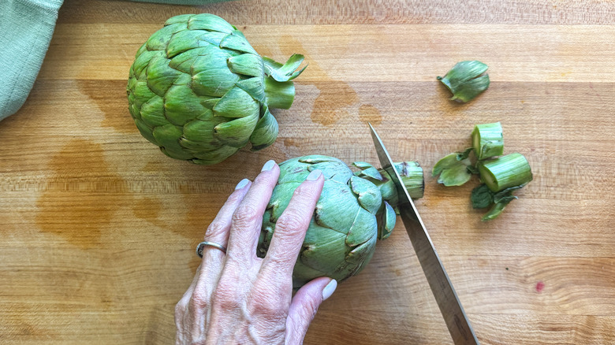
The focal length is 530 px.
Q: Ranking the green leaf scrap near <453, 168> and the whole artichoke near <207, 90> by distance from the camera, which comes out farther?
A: I'd go with the green leaf scrap.
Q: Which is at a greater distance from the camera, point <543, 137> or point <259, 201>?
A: Point <543, 137> is further.
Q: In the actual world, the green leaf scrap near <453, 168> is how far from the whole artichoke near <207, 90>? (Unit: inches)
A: Estimated: 8.2 inches.
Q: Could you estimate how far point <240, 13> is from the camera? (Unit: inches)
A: Roughly 17.5 inches.
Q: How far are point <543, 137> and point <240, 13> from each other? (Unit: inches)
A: Best guess: 10.8 inches.
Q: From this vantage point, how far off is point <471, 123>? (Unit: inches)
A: Estimated at 17.3 inches.
